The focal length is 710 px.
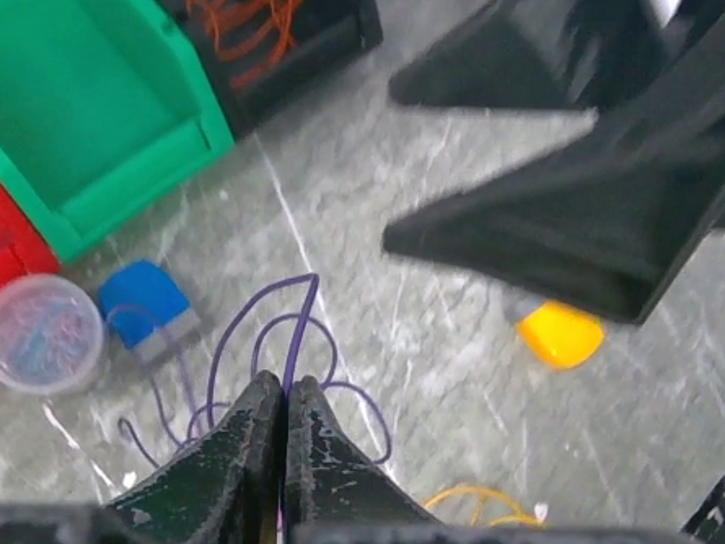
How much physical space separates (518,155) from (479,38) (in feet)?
0.812

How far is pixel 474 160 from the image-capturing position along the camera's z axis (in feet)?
1.575

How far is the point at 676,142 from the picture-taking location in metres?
0.169

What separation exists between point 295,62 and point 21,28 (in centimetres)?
17.6

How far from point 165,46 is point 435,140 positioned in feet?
0.617

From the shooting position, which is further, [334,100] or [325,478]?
[334,100]

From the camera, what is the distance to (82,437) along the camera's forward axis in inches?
15.01

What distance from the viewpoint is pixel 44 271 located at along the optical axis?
0.369m

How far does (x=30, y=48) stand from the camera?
431 millimetres

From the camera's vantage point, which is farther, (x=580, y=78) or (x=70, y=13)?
(x=70, y=13)

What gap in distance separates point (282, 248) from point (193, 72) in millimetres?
117

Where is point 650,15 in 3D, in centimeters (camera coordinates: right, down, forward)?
(9.3, -8.3, 23.6)

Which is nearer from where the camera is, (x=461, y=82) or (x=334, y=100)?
(x=461, y=82)

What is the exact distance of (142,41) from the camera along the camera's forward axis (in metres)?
0.398

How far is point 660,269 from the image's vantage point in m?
0.199

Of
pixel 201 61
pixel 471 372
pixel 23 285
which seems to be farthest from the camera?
pixel 471 372

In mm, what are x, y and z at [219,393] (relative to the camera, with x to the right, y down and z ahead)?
(-84, 71, 404)

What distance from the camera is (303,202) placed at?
44.6 centimetres

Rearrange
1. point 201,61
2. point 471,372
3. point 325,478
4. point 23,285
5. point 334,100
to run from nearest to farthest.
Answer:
point 325,478 < point 23,285 < point 201,61 < point 471,372 < point 334,100

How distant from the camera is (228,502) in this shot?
0.251 ft

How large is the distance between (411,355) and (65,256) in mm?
210

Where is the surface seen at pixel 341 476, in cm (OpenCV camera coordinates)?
(-0.3, 2.6, 8.8)

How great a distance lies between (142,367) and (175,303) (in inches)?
1.71
